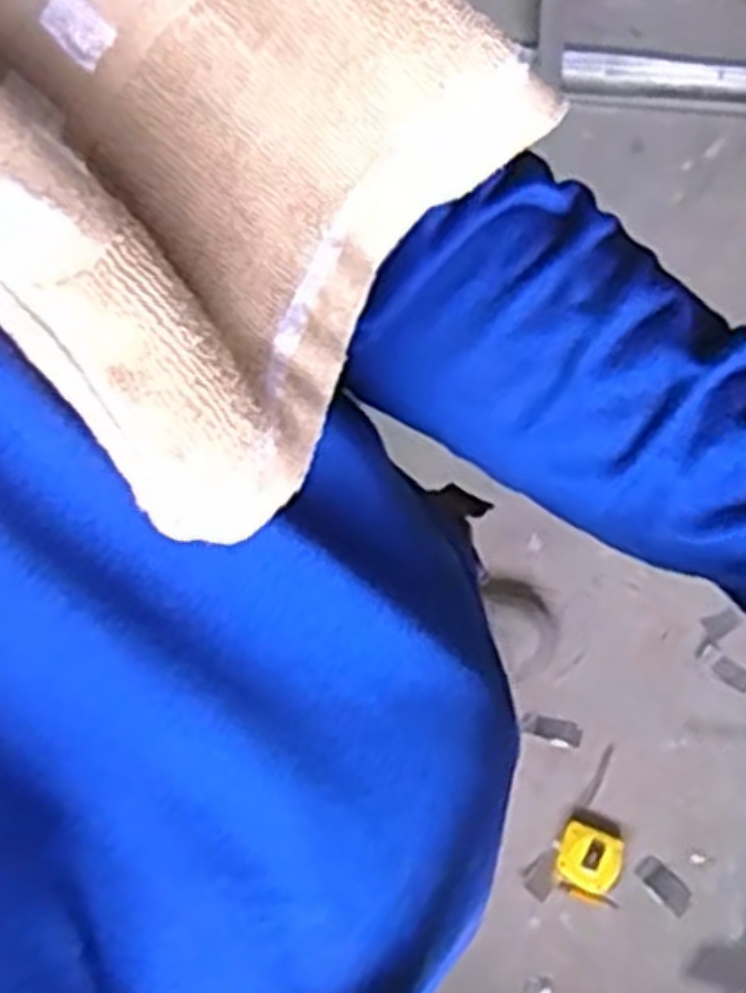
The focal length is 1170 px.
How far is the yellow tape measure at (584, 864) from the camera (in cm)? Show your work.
Edges: (555, 847), (621, 873)
Real span ≈ 8.1 cm
Span in pixels = √((621 − 555)² + (873 − 847)²) = 71 px
Depth = focal length × real span / span in pixels = 1170 × 8.1 / 71 = 133.5 cm
